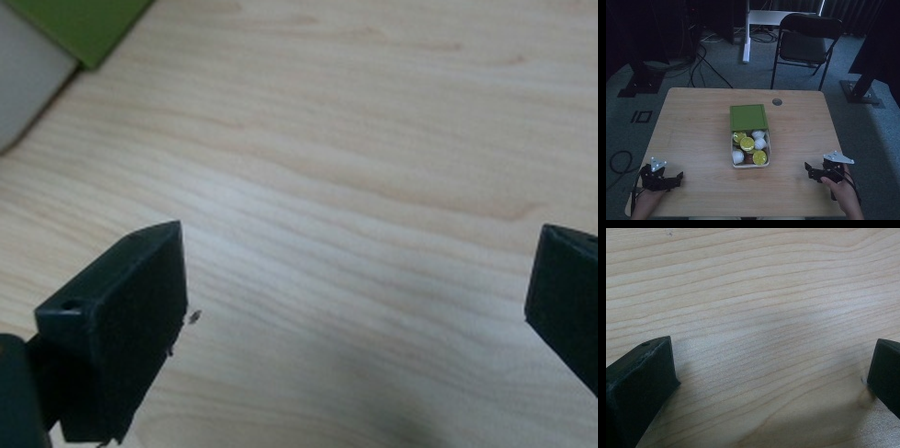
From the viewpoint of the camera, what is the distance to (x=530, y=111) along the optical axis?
0.650ft

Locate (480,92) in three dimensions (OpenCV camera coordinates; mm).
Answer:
(91, -66, 207)

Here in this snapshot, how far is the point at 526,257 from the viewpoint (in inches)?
6.15

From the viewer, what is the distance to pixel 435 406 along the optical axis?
0.130 meters

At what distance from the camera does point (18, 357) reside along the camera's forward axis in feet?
0.188

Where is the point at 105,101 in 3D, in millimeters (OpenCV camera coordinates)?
(-99, -63, 220)

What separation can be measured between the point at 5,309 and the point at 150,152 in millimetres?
86

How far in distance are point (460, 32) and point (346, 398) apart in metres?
0.209

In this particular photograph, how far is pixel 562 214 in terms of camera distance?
165mm

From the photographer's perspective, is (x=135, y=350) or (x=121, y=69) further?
(x=121, y=69)

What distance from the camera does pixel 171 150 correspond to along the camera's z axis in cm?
19.8

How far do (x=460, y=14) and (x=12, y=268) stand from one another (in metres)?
0.263

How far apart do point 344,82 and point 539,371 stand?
0.515ft

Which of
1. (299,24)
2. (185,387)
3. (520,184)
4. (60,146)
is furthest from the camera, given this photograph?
(299,24)

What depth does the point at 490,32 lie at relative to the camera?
234 mm

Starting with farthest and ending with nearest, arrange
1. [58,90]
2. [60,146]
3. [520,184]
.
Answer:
[58,90]
[60,146]
[520,184]

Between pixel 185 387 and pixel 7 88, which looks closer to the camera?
pixel 185 387

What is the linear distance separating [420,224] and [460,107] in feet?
0.240

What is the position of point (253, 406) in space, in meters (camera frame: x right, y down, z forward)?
(-0.014, 0.058, 0.134)

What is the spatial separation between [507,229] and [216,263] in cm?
11.5

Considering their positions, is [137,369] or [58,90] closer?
[137,369]

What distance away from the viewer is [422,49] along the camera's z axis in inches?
9.01

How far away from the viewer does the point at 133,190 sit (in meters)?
0.186
